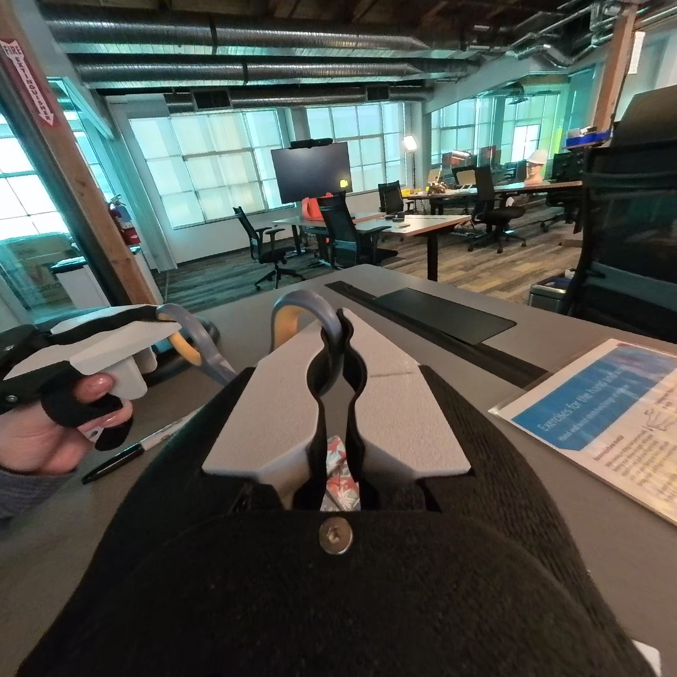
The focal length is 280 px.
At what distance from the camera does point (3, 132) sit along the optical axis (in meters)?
3.562

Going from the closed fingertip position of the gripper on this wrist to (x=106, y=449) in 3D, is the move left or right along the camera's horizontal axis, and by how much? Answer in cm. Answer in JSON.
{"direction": "left", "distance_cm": 20.9}

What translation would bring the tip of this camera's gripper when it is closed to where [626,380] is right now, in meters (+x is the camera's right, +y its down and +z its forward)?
(0.293, 0.056, 0.136)

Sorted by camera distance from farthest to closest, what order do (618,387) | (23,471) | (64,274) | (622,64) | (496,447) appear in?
(622,64), (64,274), (618,387), (23,471), (496,447)

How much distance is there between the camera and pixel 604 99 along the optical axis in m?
4.551

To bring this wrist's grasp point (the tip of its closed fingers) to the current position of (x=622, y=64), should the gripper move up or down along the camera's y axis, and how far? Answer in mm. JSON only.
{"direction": "up", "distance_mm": 4219}

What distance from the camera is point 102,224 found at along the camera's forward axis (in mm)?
2282

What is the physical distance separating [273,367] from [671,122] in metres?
1.841

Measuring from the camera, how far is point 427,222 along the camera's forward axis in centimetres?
250.0

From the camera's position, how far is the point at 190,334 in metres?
0.192

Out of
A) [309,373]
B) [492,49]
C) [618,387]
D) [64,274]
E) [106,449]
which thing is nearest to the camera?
[309,373]

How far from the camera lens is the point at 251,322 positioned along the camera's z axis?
0.579 m

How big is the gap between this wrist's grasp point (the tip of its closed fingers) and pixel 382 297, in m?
0.455

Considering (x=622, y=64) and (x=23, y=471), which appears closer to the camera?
(x=23, y=471)

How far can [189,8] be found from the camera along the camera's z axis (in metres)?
3.577

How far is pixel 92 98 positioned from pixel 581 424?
6.369 m

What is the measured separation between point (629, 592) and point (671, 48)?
8.062 meters

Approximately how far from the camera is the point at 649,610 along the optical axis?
0.484 ft

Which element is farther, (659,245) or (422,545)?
(659,245)

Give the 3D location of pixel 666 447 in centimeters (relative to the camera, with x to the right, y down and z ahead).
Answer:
(25.5, 8.5, 22.1)

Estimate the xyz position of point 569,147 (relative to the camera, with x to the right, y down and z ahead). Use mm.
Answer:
(3617, -2987, 4452)

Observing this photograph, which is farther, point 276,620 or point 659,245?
point 659,245

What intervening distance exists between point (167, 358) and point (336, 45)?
5.638 meters

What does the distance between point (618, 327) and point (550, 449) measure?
114.7cm

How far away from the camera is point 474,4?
4.111 metres

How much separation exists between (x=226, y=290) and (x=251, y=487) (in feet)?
14.218

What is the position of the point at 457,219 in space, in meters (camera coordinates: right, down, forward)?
(1.006, -1.009, 2.408)
